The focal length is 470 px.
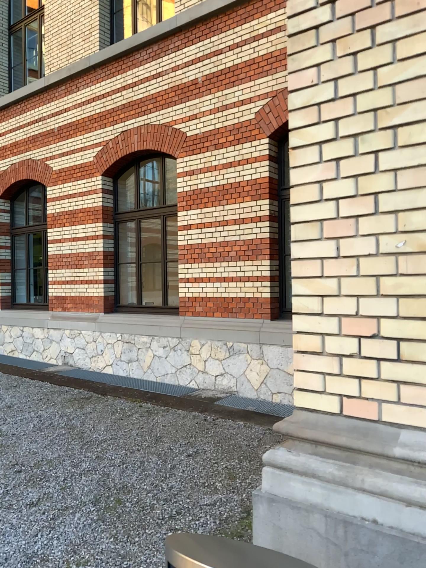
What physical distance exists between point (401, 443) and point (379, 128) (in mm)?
1027

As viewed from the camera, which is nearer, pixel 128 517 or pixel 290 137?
pixel 290 137

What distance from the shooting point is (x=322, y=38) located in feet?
5.52

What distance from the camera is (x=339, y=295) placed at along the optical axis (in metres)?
1.66

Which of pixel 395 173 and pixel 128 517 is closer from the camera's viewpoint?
pixel 395 173

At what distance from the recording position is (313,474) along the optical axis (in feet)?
5.30

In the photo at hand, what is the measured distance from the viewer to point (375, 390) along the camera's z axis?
61.9 inches

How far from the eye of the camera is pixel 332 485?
157cm

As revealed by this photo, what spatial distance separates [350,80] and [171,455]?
11.3ft

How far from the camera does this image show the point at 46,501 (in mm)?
3314

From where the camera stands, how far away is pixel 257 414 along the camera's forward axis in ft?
15.9

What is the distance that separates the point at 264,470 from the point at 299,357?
44 centimetres

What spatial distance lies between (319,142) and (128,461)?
3.26 m

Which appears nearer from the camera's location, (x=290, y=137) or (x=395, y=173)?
(x=395, y=173)

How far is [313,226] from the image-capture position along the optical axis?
172 cm

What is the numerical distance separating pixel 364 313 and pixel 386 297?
0.31ft

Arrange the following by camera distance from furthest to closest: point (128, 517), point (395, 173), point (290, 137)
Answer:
1. point (128, 517)
2. point (290, 137)
3. point (395, 173)

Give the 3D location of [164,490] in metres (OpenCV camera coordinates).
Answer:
(-0.35, 1.57, 3.43)

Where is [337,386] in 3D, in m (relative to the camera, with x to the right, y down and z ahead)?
(0.45, 0.39, 1.66)

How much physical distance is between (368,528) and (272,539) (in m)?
0.37

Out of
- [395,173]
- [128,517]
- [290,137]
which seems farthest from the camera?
[128,517]

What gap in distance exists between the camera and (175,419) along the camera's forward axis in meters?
4.98

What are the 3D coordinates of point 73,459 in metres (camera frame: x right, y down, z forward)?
(-1.20, 1.57, 4.03)
